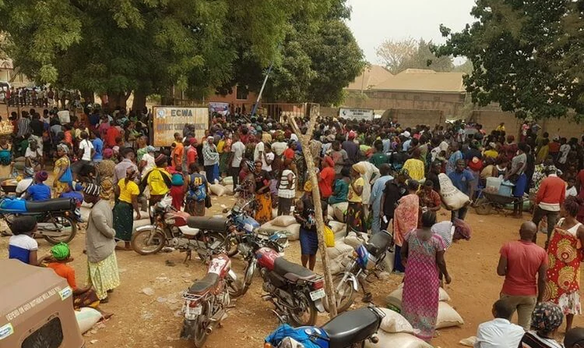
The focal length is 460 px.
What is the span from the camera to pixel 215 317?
4789mm

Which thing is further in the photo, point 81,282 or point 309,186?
point 309,186

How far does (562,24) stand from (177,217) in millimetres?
11338

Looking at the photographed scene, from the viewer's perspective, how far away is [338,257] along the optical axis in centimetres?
650

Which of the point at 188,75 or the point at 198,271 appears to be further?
the point at 188,75

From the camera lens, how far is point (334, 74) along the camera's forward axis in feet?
83.1

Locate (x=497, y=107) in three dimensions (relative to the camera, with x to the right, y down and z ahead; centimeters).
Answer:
(1191, -385, 2645)

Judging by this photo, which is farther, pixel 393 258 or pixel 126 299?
pixel 393 258

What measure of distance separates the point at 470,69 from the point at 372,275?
3130 inches

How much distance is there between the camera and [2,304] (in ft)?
8.52

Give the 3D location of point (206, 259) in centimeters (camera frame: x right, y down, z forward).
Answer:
(-124, 124, 667)

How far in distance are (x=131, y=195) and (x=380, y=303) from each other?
154 inches

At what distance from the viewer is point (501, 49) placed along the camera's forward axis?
13.6 m

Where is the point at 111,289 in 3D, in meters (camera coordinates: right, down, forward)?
(-2.22, 1.42, 5.62)

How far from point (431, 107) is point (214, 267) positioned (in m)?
34.2

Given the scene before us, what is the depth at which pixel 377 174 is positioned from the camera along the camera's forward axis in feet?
27.1

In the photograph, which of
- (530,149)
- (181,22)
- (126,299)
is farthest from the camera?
(181,22)

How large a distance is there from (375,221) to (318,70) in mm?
19215

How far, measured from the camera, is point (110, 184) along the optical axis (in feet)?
18.2

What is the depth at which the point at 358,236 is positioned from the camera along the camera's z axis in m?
7.20

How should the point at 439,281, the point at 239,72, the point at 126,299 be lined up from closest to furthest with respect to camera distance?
the point at 439,281
the point at 126,299
the point at 239,72

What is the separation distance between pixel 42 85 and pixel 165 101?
872 centimetres

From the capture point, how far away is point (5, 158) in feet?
30.9
